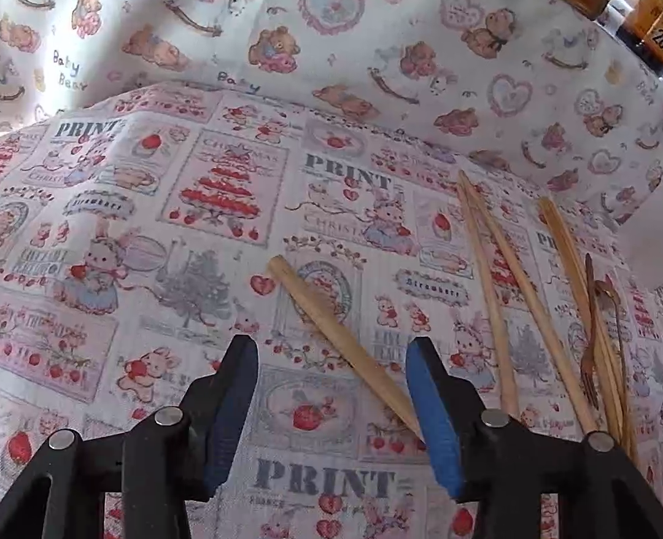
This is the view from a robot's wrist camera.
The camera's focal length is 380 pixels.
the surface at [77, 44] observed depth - 17 cm
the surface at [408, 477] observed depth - 13 cm
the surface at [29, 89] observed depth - 20 cm
